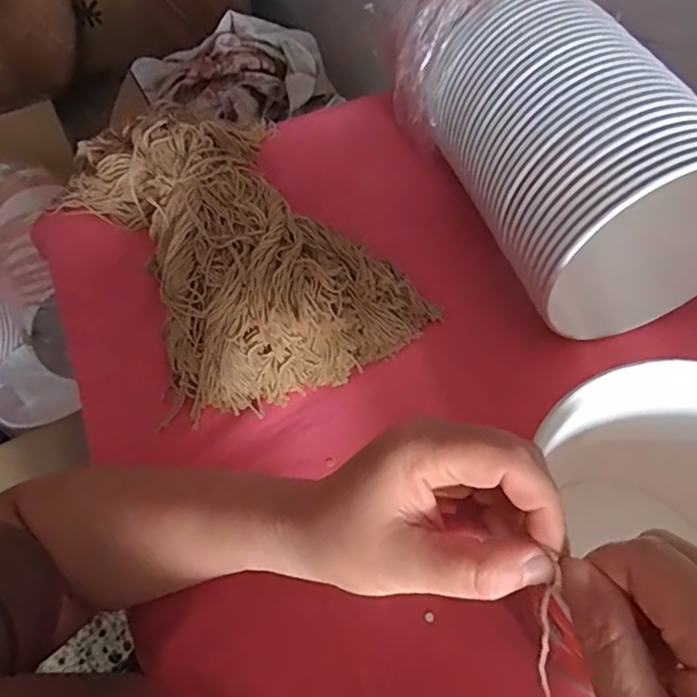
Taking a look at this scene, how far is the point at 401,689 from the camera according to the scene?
12.96 inches

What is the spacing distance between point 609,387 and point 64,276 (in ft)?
1.669

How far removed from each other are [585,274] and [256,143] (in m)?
0.375

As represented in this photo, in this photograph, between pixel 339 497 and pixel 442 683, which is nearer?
pixel 339 497

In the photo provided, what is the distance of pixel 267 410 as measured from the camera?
43.5cm

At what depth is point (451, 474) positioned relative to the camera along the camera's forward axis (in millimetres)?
213

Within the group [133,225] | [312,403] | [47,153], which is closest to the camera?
[312,403]

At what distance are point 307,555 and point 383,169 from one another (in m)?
0.458

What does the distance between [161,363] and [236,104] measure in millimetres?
759

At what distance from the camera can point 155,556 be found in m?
0.294

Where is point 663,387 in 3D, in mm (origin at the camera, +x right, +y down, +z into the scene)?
(165, 20, 296)

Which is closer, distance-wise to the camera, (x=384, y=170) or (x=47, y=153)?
(x=384, y=170)

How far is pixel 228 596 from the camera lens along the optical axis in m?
0.360

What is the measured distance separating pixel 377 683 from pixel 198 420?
21.6cm

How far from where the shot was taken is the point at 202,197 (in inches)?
19.84

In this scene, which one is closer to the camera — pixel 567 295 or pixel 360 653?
pixel 360 653

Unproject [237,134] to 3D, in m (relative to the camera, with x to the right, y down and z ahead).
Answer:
(-0.119, -0.229, 0.608)

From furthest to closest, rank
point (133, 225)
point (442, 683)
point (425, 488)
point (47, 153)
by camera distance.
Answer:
1. point (47, 153)
2. point (133, 225)
3. point (442, 683)
4. point (425, 488)

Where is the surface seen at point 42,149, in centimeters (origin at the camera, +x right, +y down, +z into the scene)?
(-66.5, -43.3, 123.1)

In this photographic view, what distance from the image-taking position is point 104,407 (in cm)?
46.2

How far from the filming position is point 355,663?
336 millimetres

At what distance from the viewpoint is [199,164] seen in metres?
0.516

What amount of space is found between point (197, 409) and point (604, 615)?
32.0cm
